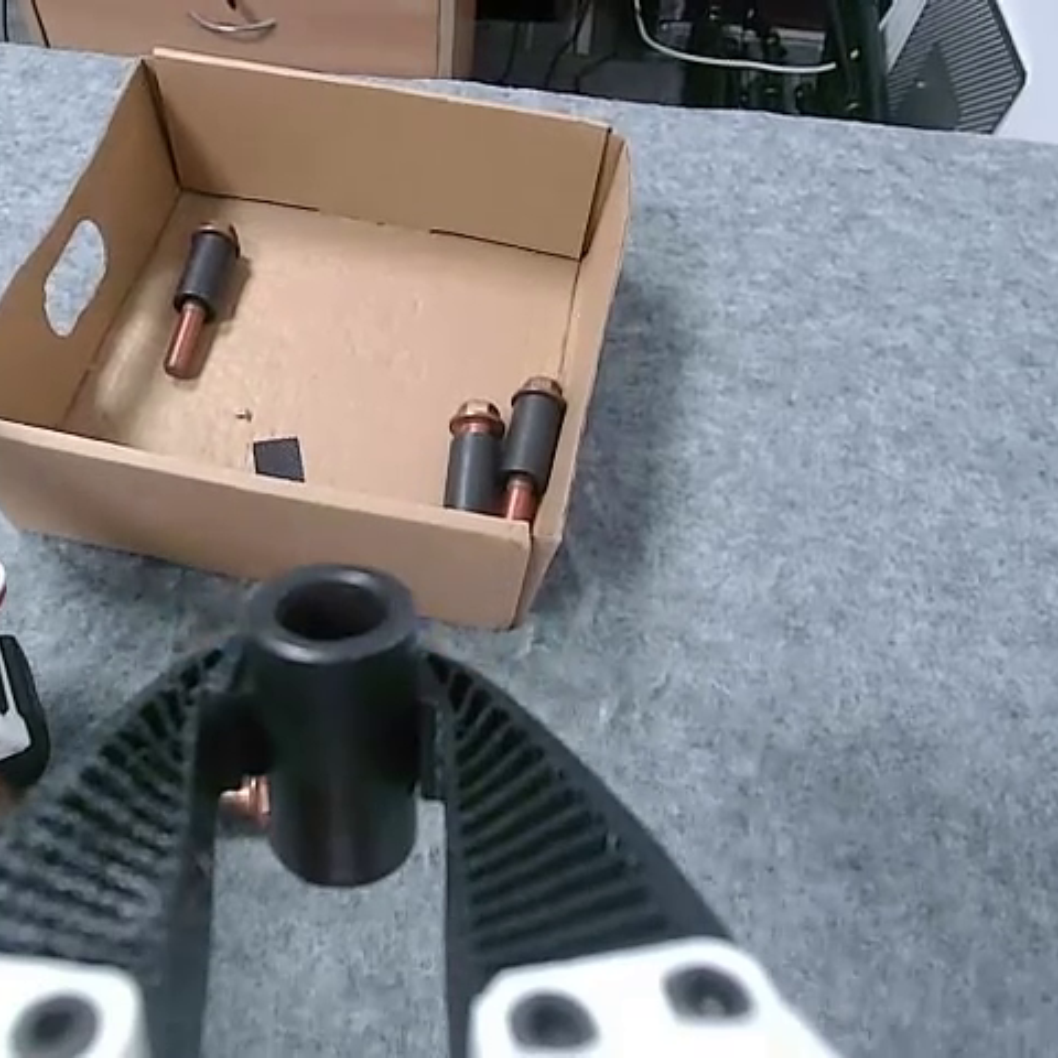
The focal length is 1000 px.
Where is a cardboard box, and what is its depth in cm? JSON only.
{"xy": [247, 516], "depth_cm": 30.4}
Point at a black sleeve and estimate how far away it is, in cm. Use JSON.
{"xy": [338, 730], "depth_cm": 11.8}
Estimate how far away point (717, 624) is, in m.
0.335
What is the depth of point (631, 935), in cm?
8.6
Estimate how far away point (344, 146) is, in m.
0.398
